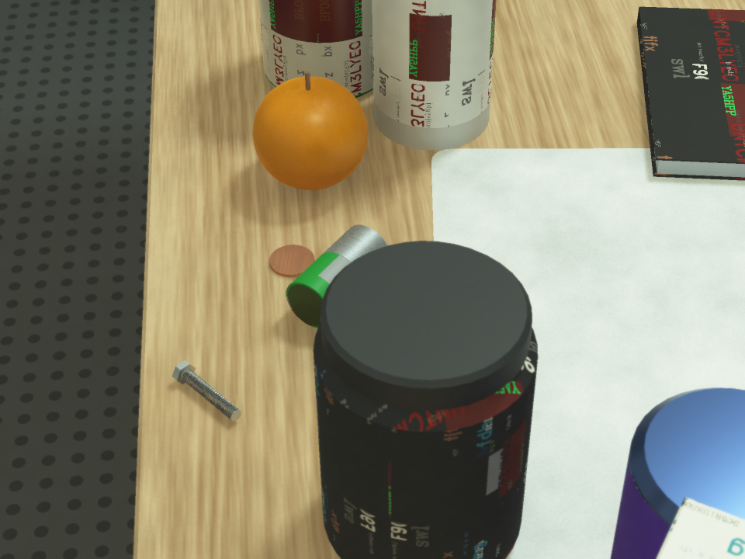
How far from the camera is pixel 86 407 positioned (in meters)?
1.870

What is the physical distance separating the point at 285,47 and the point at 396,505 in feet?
1.117

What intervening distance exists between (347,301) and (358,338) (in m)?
0.019

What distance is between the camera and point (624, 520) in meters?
0.437

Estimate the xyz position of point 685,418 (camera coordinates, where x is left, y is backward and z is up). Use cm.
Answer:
(-10.0, -43.3, -4.4)

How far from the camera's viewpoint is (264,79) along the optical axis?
0.791 m

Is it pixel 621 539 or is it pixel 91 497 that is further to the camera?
pixel 91 497

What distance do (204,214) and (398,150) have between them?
4.48 inches

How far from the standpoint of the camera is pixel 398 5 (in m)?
0.685

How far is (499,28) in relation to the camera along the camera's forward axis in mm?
828

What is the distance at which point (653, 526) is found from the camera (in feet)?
1.361

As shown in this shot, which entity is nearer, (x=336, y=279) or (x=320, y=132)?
(x=336, y=279)

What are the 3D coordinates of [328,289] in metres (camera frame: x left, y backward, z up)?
(0.016, -0.482, -0.004)

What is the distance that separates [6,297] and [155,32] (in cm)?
128.6

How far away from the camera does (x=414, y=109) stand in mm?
723

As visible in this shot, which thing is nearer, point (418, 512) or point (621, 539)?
point (621, 539)

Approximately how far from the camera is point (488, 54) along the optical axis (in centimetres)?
71.8
